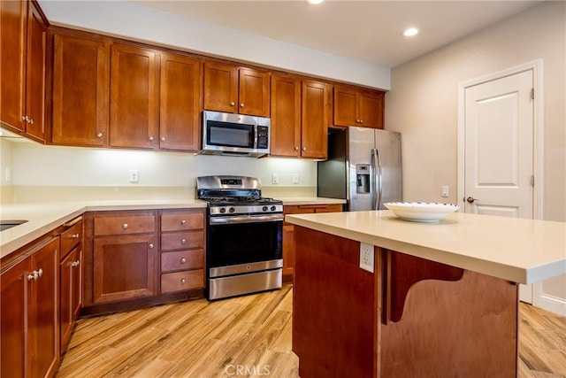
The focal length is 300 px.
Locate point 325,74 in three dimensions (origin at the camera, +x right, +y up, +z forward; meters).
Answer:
(0.49, 1.33, 3.48)

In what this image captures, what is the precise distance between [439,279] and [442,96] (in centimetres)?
282

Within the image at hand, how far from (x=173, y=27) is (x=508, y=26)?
3039 millimetres

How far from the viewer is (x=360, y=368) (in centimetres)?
115

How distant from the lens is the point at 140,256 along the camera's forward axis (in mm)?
2436

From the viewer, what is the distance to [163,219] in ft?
8.21

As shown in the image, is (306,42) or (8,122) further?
(306,42)

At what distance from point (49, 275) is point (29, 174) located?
168 centimetres

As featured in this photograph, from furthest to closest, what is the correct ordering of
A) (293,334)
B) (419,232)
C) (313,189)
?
(313,189)
(293,334)
(419,232)

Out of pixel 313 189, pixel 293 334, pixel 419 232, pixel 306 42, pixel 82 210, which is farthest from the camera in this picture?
pixel 313 189

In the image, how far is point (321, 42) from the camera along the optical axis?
324 centimetres

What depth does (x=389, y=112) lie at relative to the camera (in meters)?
3.97

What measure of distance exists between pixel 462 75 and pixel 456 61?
0.59 ft

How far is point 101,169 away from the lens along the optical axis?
2.82 metres

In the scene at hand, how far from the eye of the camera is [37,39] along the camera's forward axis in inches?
85.7

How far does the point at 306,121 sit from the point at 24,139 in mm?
2552

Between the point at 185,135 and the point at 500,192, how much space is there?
3006mm

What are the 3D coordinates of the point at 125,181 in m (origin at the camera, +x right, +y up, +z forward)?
(-1.53, 0.08, 2.90)

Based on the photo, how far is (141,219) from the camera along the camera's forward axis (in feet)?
7.98

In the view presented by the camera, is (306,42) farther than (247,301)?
Yes

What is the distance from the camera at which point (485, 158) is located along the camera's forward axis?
2898 mm

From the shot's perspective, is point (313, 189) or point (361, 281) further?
point (313, 189)

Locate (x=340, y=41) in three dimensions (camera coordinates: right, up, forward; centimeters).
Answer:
(62, 159, 322)
